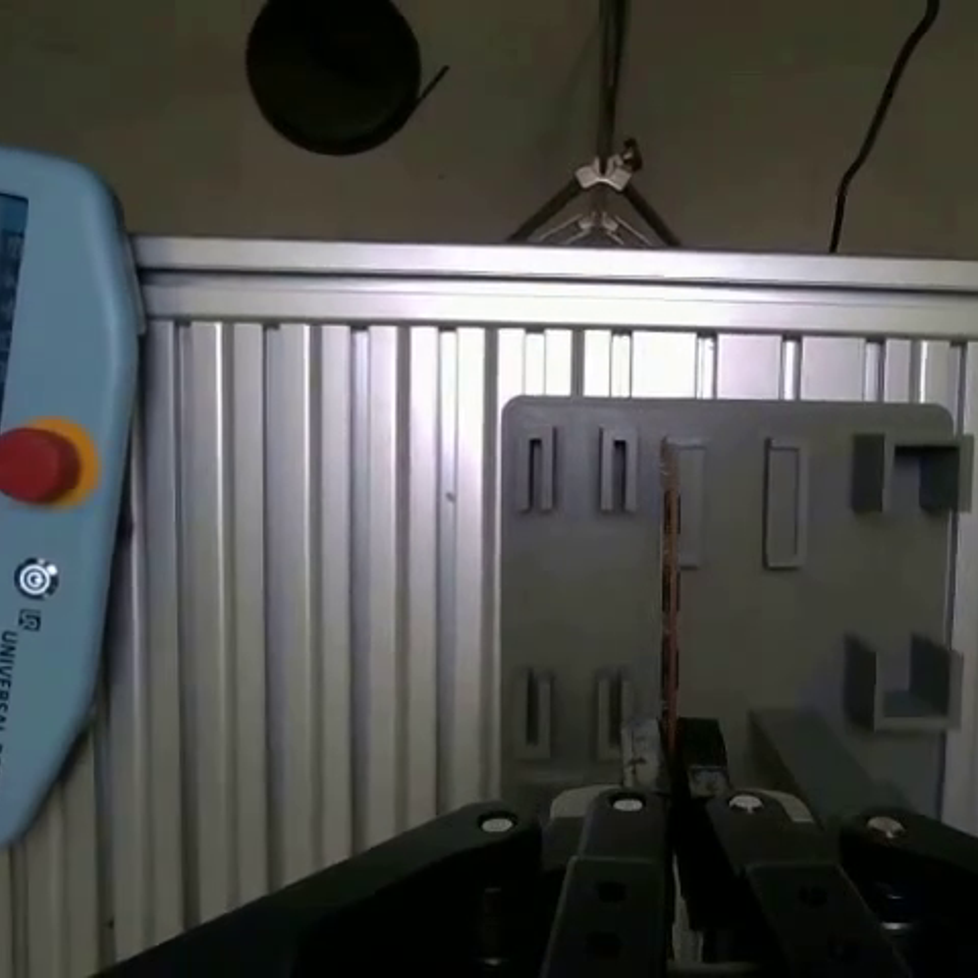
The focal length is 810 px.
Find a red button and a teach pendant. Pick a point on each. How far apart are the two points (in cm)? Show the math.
Red button: at (35, 461), depth: about 31.0 cm
Teach pendant: at (9, 675), depth: about 33.4 cm
Difference across the image: about 9.3 cm
Depth difference = 33.4 - 31.0 = 2.4 cm
Distance = sqrt(difference across the image^2 + depth difference^2) = sqrt(9.3^2 + 2.4^2) = 9.6 cm
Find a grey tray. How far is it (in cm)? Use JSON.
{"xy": [803, 614], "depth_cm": 37.3}
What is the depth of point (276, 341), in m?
0.365
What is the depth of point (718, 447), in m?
0.364
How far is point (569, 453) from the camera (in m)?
0.362
